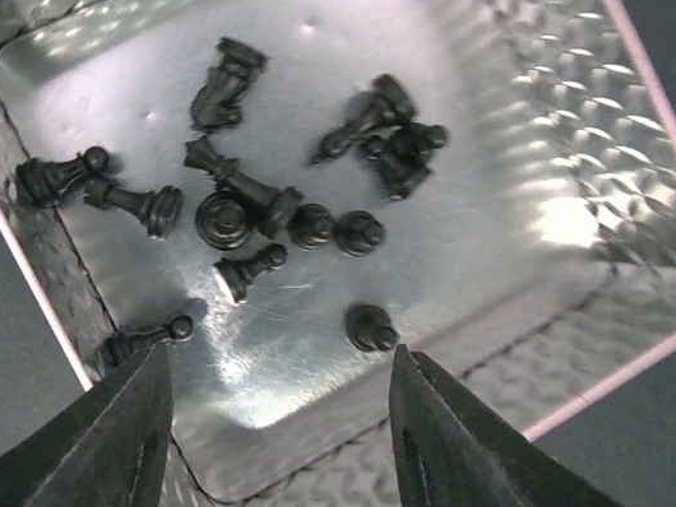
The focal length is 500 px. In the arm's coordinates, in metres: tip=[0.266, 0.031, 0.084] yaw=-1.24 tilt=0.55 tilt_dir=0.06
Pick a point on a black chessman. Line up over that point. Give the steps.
Black chessman: pixel (273, 207)
Spot straight below the gripper: (249, 320)
Gap right in the picture ≈ 0.005 m
Gap up in the picture ≈ 0.037 m
Picture right, in the arm's axes = (cos(yaw), sin(yaw)) = (cos(-1.24), sin(-1.24)) = (0.325, -0.946)
Picture up, in the arm's axes = (-sin(yaw), cos(yaw)) = (0.946, 0.325)
Move = gap right × picture right + gap up × picture up = 0.005 × (0.325, -0.946) + 0.037 × (0.946, 0.325) = (0.037, 0.007) m
Goal = tip + move = (0.266, 0.031) + (0.037, 0.007) = (0.303, 0.038) m
Distance to move = √(0.037² + 0.007²) = 0.038 m
Lined up to begin with (within 0.02 m)? 0.038 ≥ 0.02, so no
